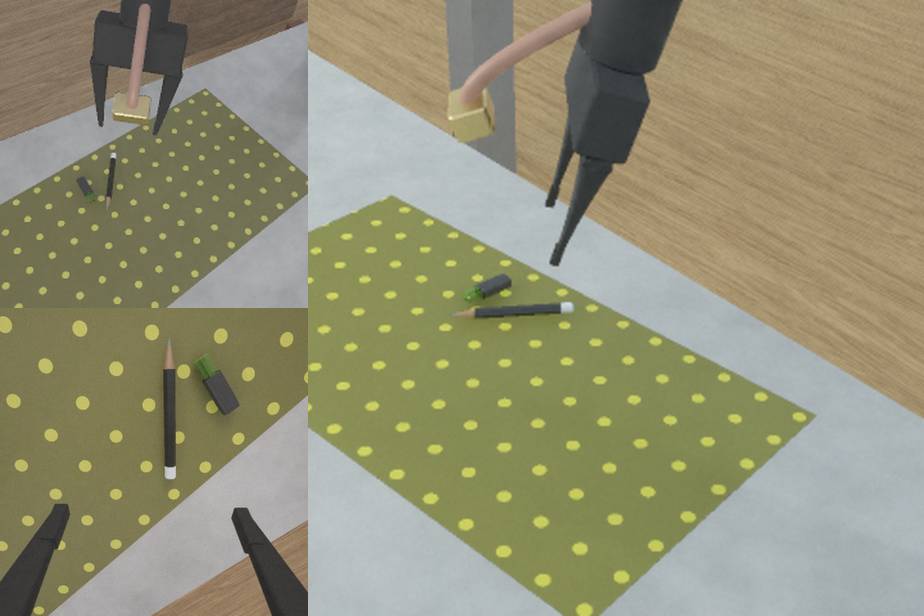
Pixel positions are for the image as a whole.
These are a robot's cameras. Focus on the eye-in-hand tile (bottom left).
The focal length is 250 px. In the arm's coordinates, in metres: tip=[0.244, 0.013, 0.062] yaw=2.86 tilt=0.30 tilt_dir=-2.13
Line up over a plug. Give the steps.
Plug: at (216, 385)
Spot straight below the gripper: (138, 453)
Gap right in the picture ~ 0.058 m
Gap up in the picture ~ 0.056 m
Picture right, in the arm's axes = (cos(yaw), sin(yaw)) = (cos(2.86), sin(2.86)) = (-0.961, 0.278)
Picture up, in the arm's axes = (-sin(yaw), cos(yaw)) = (-0.278, -0.961)
Move = gap right * picture right + gap up * picture up = 0.058 * (-0.961, 0.278) + 0.056 * (-0.278, -0.961) = (-0.071, -0.038) m
Target = tip + move = (0.244, 0.013) + (-0.071, -0.038) = (0.173, -0.025) m
Distance to move = sqrt((-0.071)**2 + (-0.038)**2) = 0.081 m
Lined up to begin with (within 0.02 m)? 0.081 >= 0.02, so no
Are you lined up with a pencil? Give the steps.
Pencil: at (169, 414)
Spot straight below the gripper: (138, 453)
Gap right in the picture ~ 0.024 m
Gap up in the picture ~ 0.034 m
Picture right, in the arm's axes = (cos(yaw), sin(yaw)) = (cos(2.86), sin(2.86)) = (-0.961, 0.278)
Picture up, in the arm's axes = (-sin(yaw), cos(yaw)) = (-0.278, -0.961)
Move = gap right * picture right + gap up * picture up = 0.024 * (-0.961, 0.278) + 0.034 * (-0.278, -0.961) = (-0.033, -0.026) m
Target = tip + move = (0.244, 0.013) + (-0.033, -0.026) = (0.211, -0.013) m
Distance to move = sqrt((-0.033)**2 + (-0.026)**2) = 0.042 m
Lined up (within 0.02 m)? 0.042 >= 0.02, so no
